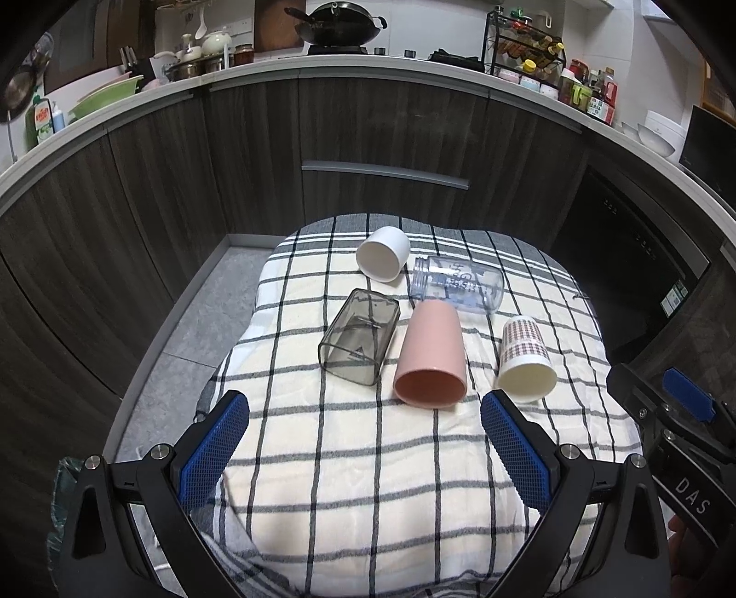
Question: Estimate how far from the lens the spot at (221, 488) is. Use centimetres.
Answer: about 20.8 cm

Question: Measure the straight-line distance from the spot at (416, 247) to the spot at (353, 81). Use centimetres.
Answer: about 61.9 cm

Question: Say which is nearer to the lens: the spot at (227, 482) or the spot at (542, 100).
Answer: the spot at (227, 482)

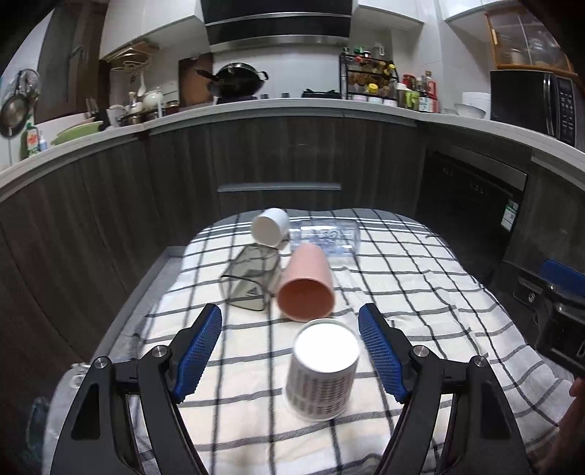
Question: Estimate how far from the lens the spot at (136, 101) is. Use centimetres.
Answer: about 105.5 cm

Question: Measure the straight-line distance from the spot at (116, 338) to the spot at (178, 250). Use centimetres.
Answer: about 65.1 cm

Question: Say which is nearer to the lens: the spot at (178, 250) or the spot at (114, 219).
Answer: the spot at (114, 219)

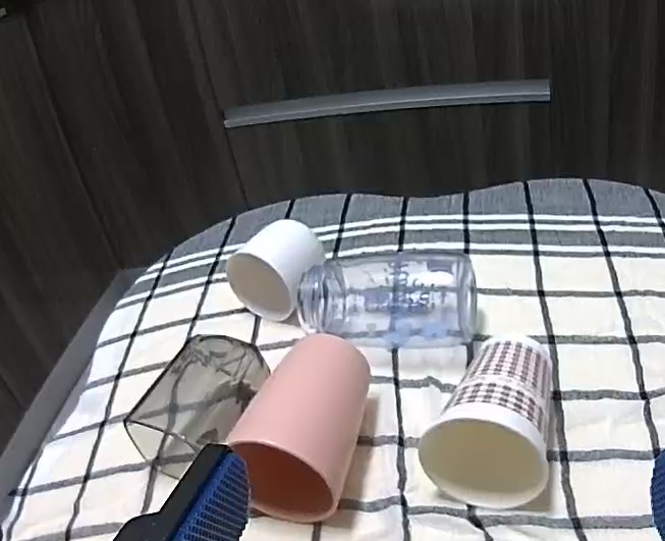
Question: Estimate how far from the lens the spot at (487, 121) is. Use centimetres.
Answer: about 102.3 cm

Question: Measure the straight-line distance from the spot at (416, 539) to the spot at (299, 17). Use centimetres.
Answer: about 88.0 cm

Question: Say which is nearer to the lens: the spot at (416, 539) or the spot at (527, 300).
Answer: the spot at (416, 539)

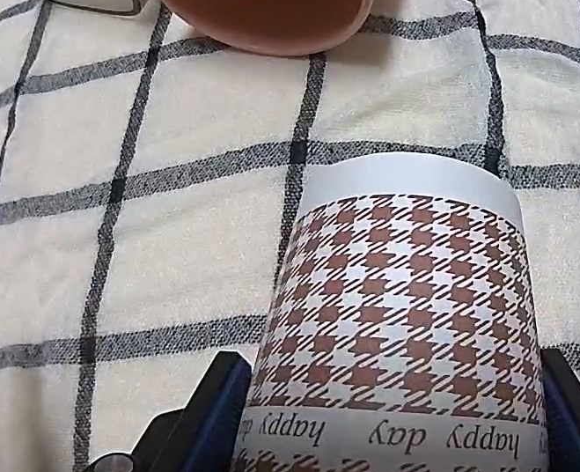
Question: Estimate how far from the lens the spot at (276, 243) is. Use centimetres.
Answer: about 15.2 cm

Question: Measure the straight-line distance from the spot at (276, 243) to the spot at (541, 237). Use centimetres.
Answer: about 7.3 cm

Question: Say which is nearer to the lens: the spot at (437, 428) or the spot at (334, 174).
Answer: the spot at (437, 428)

